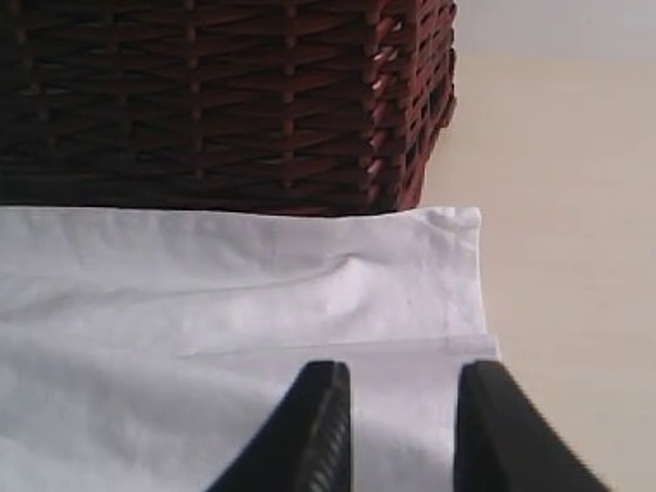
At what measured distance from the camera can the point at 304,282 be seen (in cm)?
40.2

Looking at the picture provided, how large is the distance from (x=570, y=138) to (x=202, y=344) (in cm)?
27.4

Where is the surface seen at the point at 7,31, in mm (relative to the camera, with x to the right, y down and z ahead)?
(-145, -98, 398)

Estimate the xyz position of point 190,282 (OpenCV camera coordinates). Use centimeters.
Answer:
(-6.4, 1.7, 40.6)

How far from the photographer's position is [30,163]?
1.465ft

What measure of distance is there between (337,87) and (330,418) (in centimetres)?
29.5

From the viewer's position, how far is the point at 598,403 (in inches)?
13.69

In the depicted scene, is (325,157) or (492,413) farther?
(325,157)

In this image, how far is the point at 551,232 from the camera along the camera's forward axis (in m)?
0.441

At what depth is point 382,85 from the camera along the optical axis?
380 millimetres

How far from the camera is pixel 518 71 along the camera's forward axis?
596 millimetres

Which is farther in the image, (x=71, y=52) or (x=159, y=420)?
(x=71, y=52)

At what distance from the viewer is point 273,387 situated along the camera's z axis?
0.349 m

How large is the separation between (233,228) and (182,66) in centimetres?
8.5

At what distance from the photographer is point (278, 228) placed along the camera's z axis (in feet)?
1.394

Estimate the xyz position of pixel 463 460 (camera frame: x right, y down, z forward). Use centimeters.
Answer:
(1.7, 2.7, 10.8)

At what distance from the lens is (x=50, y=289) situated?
402 mm

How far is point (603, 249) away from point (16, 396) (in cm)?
27.9

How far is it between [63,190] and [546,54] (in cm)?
36.2

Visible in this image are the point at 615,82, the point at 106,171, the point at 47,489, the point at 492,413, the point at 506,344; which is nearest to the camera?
the point at 492,413

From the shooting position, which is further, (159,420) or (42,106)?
(42,106)

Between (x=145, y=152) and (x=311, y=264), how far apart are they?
9.9 cm

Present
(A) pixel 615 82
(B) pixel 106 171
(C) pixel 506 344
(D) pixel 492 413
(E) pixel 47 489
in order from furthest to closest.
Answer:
(A) pixel 615 82
(B) pixel 106 171
(C) pixel 506 344
(E) pixel 47 489
(D) pixel 492 413
